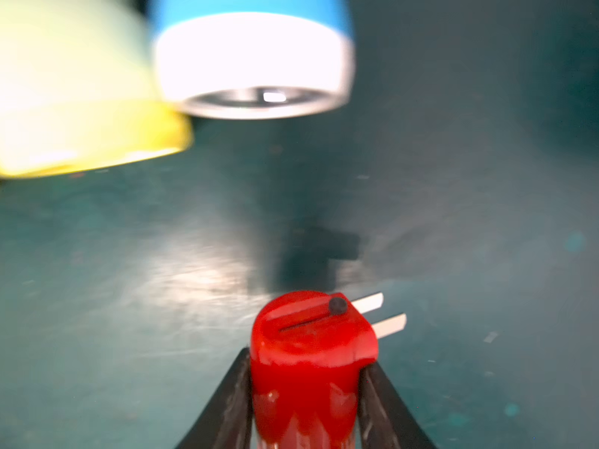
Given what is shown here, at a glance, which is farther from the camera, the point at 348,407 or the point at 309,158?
the point at 309,158

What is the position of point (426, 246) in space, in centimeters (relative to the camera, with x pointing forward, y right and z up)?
(11.8, 5.9, -0.9)

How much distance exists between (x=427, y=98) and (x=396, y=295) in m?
0.083

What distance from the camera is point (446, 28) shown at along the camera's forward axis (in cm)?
9.3

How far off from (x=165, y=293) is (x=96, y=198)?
0.048 metres

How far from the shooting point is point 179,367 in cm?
13.0

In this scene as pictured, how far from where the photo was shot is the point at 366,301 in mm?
125

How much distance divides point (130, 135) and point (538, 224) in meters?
0.166

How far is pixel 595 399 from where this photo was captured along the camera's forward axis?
156 mm

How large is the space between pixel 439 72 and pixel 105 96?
0.362 feet

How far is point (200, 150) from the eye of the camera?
100 mm

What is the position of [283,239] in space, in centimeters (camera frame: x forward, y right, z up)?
(11.3, -0.7, -0.6)

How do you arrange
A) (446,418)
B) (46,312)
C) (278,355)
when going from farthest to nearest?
(446,418) → (46,312) → (278,355)

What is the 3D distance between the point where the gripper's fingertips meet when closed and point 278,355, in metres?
0.028

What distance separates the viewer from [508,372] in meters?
0.145

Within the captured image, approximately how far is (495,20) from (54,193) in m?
0.183

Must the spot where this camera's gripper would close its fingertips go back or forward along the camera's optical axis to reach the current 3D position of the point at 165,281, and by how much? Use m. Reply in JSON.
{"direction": "forward", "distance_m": 0.020}

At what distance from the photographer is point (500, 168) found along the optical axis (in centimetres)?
11.0

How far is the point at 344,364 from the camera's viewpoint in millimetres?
75

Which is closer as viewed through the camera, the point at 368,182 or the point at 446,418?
the point at 368,182

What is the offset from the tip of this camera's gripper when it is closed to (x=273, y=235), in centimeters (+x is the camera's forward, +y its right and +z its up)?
(1.6, -1.2, 4.5)

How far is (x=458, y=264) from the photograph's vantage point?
12.2 centimetres

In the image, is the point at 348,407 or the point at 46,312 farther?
the point at 46,312

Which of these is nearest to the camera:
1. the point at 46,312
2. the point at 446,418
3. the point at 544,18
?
the point at 544,18

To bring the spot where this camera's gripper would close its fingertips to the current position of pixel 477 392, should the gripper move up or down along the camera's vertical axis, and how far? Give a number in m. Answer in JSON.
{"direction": "down", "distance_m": 0.041}

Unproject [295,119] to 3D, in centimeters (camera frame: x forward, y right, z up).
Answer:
(9.8, -0.1, 3.9)

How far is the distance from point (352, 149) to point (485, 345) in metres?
0.124
